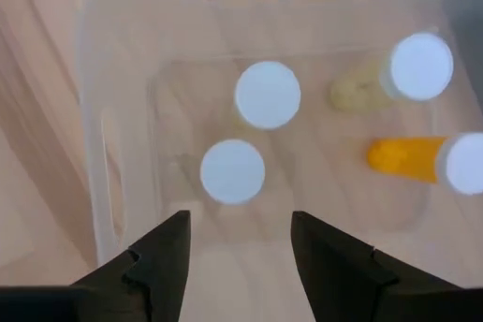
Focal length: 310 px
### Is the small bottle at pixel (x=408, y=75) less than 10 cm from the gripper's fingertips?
yep

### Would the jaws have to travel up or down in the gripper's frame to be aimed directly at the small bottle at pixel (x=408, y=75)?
up

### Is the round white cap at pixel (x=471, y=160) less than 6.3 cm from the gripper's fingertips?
nope

